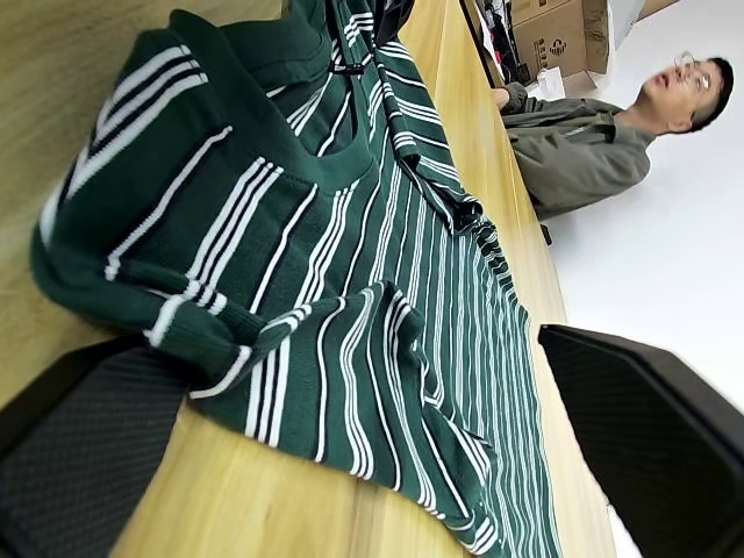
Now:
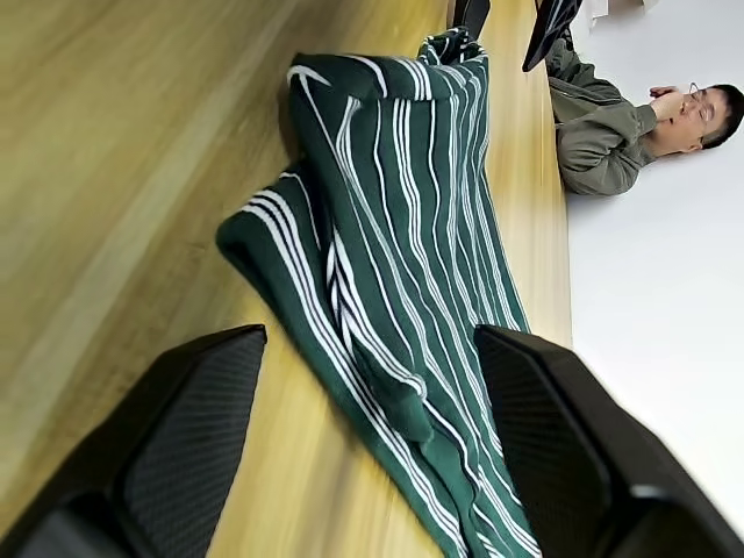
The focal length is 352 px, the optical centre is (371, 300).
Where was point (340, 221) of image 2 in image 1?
moved
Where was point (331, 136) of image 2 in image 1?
moved
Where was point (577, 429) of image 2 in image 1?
on the gripper
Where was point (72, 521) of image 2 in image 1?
on the gripper
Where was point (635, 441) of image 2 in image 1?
on the gripper
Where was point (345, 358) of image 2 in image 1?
moved
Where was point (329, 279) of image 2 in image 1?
moved
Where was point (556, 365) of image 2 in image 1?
on the gripper
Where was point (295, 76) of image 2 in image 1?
moved
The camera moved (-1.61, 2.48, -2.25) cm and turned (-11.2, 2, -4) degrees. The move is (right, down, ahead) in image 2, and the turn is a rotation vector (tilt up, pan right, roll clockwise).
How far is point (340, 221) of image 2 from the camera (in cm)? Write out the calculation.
Match in image 1: it moved, so can't triangulate
Estimated depth ≈ 12.3 cm
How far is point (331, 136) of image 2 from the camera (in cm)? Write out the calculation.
Match in image 1: it moved, so can't triangulate
Estimated depth ≈ 11.6 cm
